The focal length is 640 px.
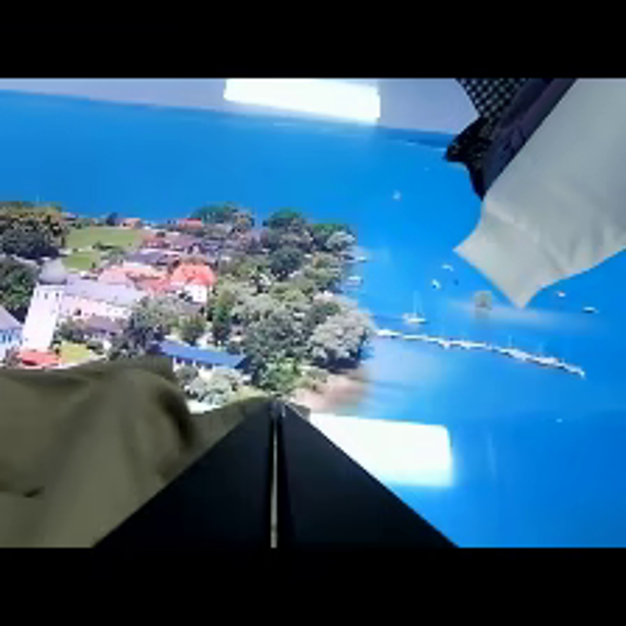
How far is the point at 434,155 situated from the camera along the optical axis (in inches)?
25.35
